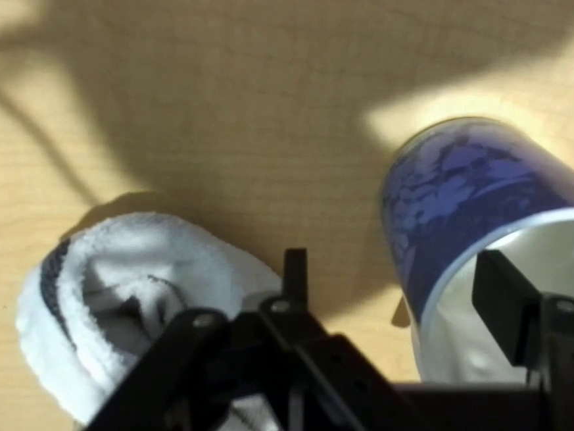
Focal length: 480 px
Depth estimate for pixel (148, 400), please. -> 90mm
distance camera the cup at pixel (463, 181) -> 165mm
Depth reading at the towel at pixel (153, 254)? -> 197mm
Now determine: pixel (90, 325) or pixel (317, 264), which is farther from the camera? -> pixel (317, 264)
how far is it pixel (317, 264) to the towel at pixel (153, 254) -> 84mm
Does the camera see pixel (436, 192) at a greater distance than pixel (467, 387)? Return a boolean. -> true
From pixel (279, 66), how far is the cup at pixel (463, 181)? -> 87mm
